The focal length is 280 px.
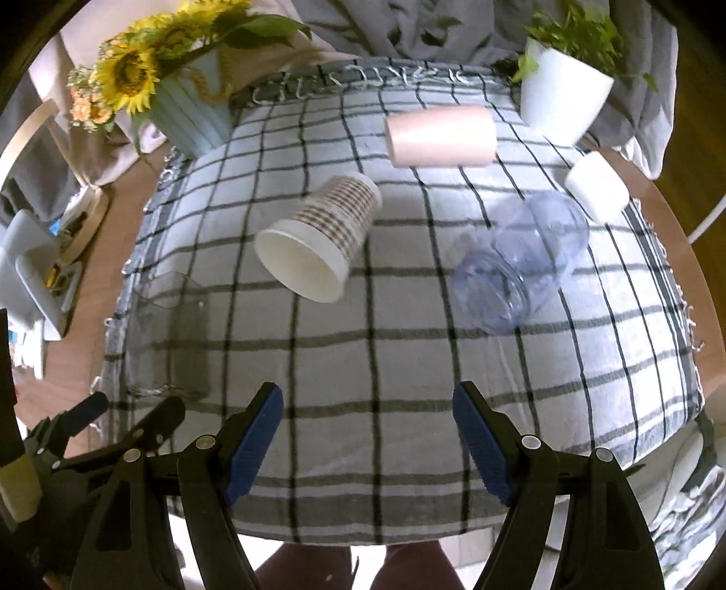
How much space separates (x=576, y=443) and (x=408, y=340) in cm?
16.3

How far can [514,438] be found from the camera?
7.2 cm

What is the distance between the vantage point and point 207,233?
0.841 feet

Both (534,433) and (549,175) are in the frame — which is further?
(549,175)

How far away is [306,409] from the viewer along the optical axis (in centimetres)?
18.6

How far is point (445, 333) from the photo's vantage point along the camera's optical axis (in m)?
0.20

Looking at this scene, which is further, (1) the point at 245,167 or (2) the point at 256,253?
(1) the point at 245,167

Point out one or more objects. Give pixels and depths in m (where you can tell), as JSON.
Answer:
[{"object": "clear plastic jar", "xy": [522, 263]}, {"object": "paper cup", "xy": [317, 241], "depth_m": 0.163}, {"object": "pink cylinder", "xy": [440, 135], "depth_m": 0.223}]

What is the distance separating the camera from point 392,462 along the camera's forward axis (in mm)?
168

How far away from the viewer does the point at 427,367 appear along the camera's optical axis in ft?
0.63

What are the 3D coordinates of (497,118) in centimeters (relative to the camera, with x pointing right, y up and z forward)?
(19.8, 29.4, 31.4)

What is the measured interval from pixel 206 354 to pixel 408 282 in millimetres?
178

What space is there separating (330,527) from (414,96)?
537mm

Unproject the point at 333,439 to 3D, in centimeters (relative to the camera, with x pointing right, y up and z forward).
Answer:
(-2.3, -8.7, 17.7)

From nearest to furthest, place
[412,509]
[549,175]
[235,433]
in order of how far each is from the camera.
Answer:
[235,433]
[412,509]
[549,175]

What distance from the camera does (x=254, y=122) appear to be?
34.7 centimetres

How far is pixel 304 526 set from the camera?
5.97 inches

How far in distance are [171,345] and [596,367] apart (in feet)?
1.24
